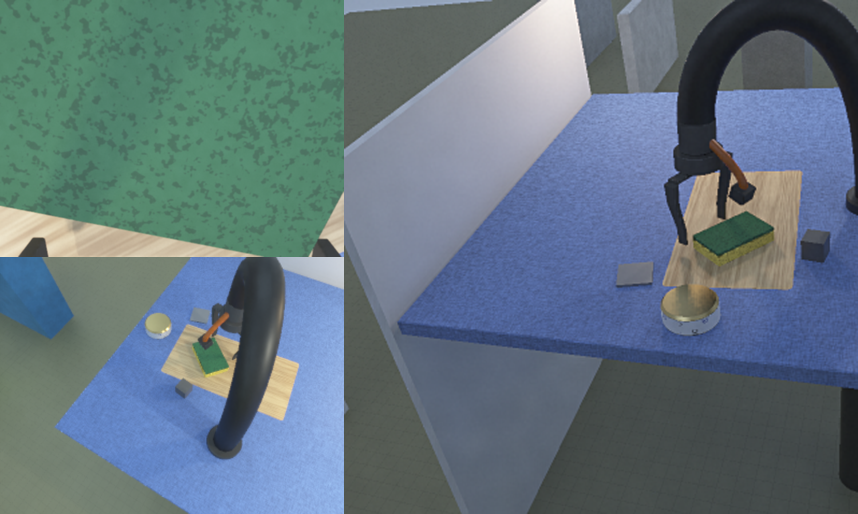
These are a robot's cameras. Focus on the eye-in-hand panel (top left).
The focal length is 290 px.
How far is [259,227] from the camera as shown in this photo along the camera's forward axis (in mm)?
85

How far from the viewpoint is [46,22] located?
6.4cm

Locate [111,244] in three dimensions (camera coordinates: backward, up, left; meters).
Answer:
(-0.119, -0.047, 0.025)

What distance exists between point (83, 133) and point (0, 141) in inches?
0.83

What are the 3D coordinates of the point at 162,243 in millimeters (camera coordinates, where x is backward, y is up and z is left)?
(-120, -47, 4)

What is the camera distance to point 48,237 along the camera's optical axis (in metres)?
0.117

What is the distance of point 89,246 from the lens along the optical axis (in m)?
0.119

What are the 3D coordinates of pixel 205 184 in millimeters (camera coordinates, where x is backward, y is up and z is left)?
(-80, -15, -9)

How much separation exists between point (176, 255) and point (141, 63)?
0.286 ft

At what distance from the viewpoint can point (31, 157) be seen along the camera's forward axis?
0.076 metres

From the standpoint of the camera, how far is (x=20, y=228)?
11.5 centimetres

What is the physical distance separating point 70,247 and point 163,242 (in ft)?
0.124

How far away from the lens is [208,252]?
122 mm

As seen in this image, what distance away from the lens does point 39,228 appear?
0.116 m

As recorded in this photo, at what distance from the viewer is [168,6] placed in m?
0.064
